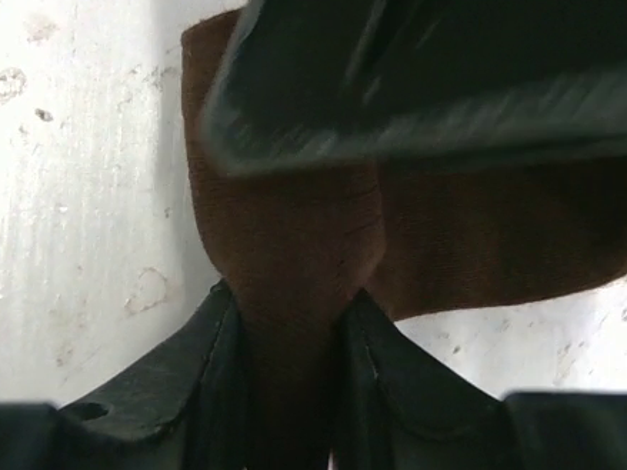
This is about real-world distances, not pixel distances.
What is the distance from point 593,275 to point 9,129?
164mm

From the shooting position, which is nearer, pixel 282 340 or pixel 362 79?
pixel 362 79

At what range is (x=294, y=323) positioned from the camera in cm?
12.2

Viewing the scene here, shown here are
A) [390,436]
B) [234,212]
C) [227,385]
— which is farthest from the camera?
[234,212]

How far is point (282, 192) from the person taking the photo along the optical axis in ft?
0.403

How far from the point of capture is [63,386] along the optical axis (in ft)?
0.481

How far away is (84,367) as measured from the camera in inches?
5.82

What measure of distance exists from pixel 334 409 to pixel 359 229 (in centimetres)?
3.7

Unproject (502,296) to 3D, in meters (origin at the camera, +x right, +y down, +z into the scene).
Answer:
(0.053, 0.017, 0.176)

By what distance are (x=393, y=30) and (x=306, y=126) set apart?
20 mm

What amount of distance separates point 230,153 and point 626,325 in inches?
5.71

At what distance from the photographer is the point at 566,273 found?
18.2cm

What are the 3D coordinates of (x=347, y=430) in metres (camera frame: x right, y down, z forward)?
(0.006, 0.035, 0.113)

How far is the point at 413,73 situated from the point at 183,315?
0.315 ft

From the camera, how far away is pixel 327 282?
0.124 meters

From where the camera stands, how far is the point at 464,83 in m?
0.075

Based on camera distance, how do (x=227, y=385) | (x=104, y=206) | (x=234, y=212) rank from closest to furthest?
(x=227, y=385), (x=234, y=212), (x=104, y=206)

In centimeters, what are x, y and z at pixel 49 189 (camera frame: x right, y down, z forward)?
(-6.2, -1.1, 14.5)

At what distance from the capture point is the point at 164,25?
152 millimetres

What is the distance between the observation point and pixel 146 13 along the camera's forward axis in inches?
5.92

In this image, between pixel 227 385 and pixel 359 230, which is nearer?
pixel 227 385

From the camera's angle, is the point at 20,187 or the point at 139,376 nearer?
the point at 139,376

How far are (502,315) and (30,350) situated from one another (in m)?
0.125
